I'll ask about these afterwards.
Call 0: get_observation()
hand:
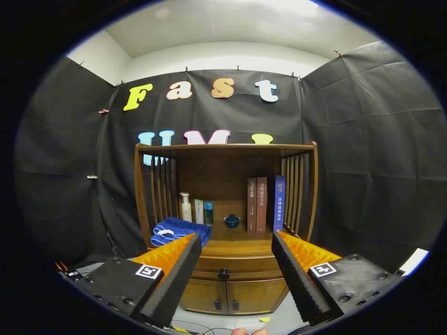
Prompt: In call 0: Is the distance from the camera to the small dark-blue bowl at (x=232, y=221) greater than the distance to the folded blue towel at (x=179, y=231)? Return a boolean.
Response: true

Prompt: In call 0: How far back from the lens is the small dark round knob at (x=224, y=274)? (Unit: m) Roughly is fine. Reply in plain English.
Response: It's 0.35m away.

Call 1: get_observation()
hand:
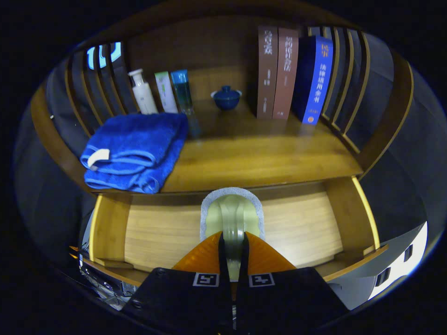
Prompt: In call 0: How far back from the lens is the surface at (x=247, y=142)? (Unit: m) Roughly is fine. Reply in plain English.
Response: Its depth is about 1.10m.

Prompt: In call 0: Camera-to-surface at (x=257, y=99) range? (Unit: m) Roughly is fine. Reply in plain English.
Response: Looks like 1.13m.

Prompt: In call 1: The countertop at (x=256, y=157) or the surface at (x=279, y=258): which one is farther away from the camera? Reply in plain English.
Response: That would be the countertop at (x=256, y=157).

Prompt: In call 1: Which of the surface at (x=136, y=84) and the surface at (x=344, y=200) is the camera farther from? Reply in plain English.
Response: The surface at (x=136, y=84) is the farther one.

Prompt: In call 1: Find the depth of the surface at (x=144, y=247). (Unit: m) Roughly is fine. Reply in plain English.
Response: It's roughly 0.24m from the lens.

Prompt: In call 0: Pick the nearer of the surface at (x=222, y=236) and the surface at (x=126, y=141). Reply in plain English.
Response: The surface at (x=222, y=236), by the look of it.

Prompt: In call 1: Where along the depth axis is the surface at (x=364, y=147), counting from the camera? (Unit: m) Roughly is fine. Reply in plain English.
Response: 0.18m, roughly.

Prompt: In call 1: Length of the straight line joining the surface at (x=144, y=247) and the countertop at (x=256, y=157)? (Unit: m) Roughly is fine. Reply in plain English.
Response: It comes to 0.30m.

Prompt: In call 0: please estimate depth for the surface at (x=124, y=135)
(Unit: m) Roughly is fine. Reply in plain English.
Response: That's 1.11m.

